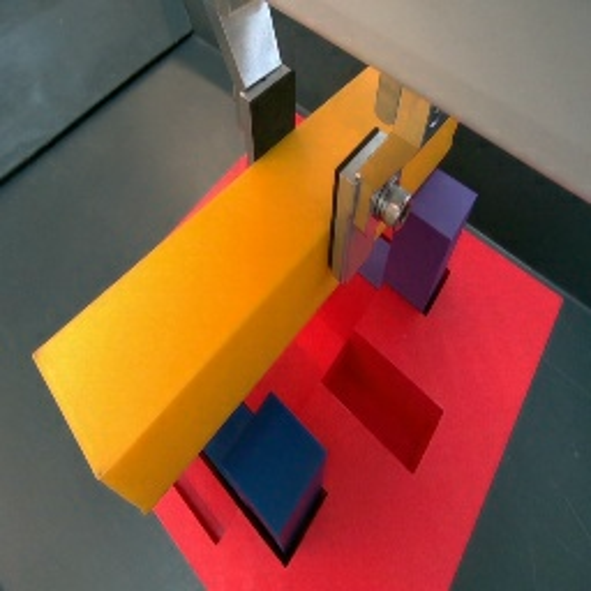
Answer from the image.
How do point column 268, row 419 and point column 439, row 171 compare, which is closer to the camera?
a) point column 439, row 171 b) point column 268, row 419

b

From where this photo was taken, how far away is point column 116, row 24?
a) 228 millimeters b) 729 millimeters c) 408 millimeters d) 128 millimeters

c

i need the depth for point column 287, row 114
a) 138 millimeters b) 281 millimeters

a

